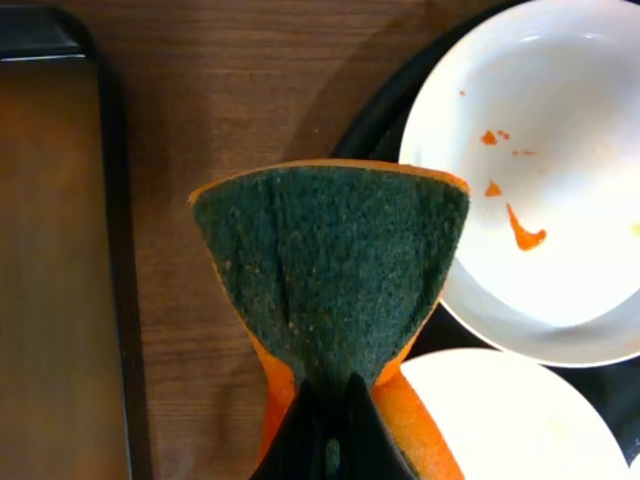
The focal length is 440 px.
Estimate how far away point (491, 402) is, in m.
0.24
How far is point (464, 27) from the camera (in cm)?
23.1
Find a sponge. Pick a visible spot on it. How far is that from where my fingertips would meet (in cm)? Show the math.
Where the fingertips would meet: at (333, 401), depth ≈ 9.5 cm
Sponge: at (331, 232), depth ≈ 8.7 cm
Ahead = object depth - fingertip depth = 8.7 - 9.5 = -0.8 cm
Right of the fingertips ≈ 0.0 cm
Down from the fingertips ≈ -3.6 cm
Distance = √(ahead² + right² + down²) = √((-0.8)² + 0.0² + (-3.6)²) = 3.7 cm
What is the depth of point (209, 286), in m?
0.24
